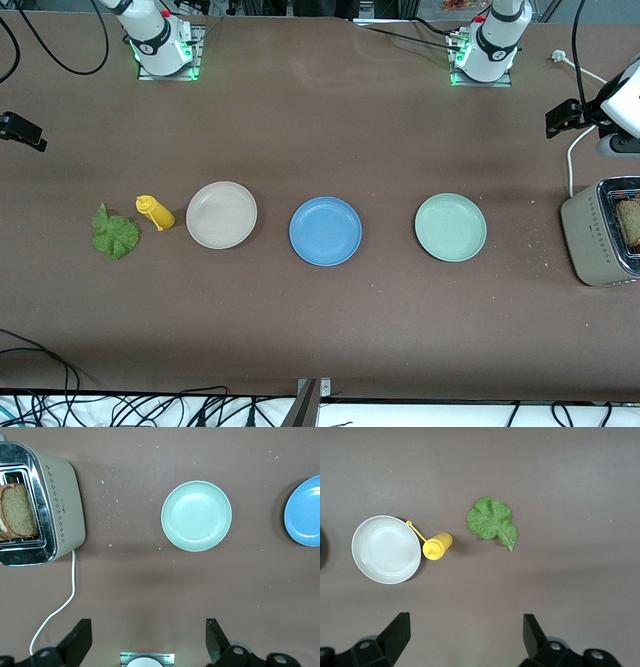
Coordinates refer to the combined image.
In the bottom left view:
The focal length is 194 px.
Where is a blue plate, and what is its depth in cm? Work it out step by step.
Location: (305, 512)
Edges: (301, 483), (301, 544)
Apparent size = 544 - 483 = 61 px
Real size ~ 17.1 cm
Depth = focal length * real size / apparent size = 194 * 17.1 / 61 = 54.4 cm
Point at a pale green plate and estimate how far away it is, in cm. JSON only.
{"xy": [196, 516], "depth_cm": 56.1}
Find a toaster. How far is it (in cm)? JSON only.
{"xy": [63, 507], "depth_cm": 44.6}
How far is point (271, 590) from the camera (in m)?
0.62
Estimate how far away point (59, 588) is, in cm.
63.3
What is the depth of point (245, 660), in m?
0.10
